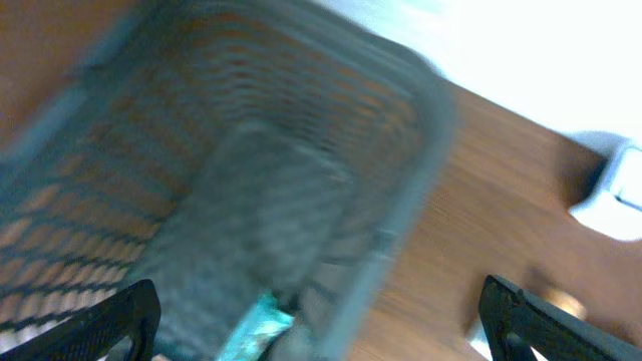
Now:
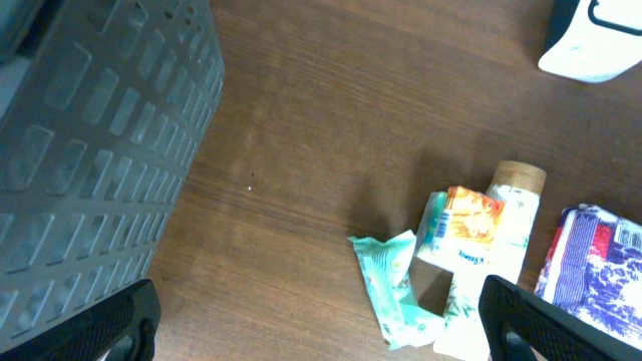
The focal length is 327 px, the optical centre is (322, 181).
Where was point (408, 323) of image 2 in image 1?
out of view
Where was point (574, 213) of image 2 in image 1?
hidden
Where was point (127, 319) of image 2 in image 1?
on the gripper
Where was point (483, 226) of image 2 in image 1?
hidden
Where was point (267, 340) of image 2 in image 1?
out of view
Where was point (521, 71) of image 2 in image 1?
[558, 217]
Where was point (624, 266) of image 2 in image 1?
out of view
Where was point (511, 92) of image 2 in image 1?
[553, 233]
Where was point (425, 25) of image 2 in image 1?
[491, 173]
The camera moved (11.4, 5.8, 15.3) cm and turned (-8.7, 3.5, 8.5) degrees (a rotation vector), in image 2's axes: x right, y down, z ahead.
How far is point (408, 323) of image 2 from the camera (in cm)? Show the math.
Same point in image 1: out of view, so can't triangulate
Depth ≈ 30.9 cm
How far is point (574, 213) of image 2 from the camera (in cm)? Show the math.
Same point in image 1: hidden, so can't triangulate
Depth ≈ 34.5 cm
